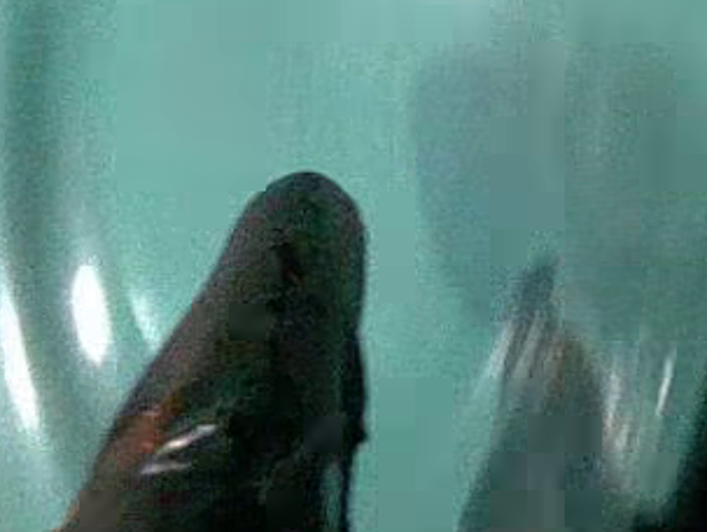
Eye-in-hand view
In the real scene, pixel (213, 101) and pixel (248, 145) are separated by 1.5 cm, point to point.
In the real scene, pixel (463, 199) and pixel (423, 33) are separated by 2.3 cm, point to point.
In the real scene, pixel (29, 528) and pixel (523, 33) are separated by 14.3 cm, point to point.
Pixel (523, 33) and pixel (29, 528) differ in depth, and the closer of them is pixel (523, 33).
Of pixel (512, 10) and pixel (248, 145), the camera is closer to pixel (512, 10).
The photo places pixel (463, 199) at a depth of 11.9 cm.
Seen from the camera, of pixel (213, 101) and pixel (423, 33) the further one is pixel (213, 101).
